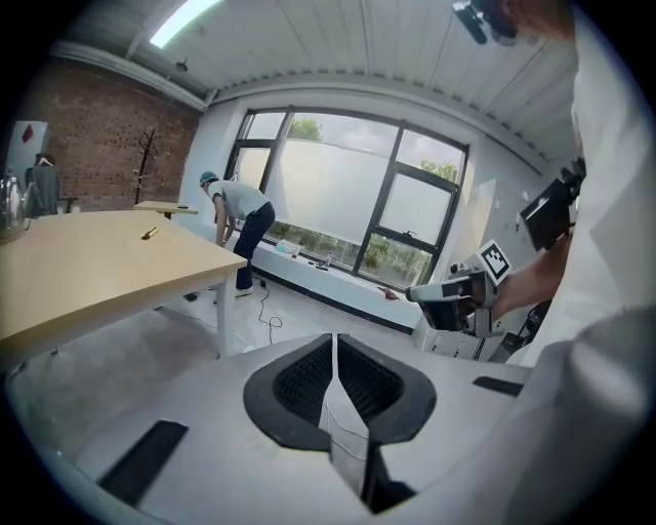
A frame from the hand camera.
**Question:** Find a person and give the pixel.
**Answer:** (241, 210)

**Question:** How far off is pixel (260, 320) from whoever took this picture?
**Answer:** Roughly 1.22 m.

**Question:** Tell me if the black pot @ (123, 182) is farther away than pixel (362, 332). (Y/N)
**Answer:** Not in frame.

